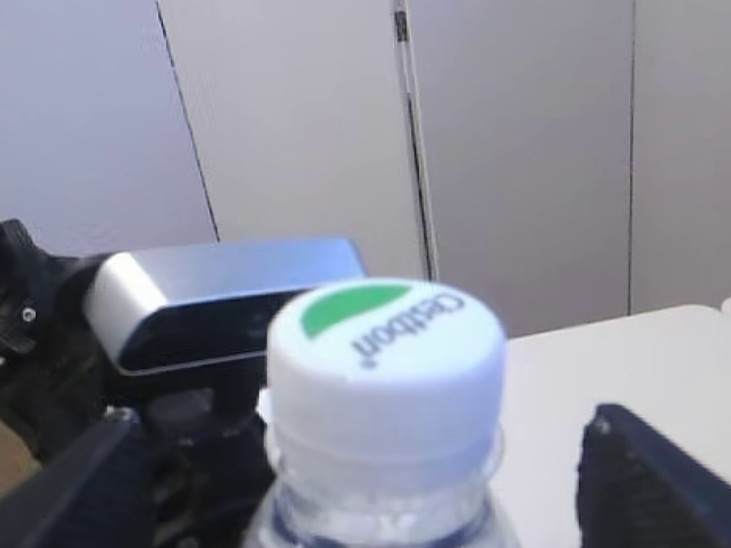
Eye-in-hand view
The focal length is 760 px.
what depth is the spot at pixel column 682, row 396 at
0.73 meters
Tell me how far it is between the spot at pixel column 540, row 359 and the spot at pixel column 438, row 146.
0.61 meters
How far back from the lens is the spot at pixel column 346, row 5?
1.23 meters
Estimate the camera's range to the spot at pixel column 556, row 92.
1.35 meters
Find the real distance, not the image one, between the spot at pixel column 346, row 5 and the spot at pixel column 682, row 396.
0.81 meters
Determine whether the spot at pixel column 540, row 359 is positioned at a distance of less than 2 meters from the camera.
yes
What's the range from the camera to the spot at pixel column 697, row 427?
0.68 meters
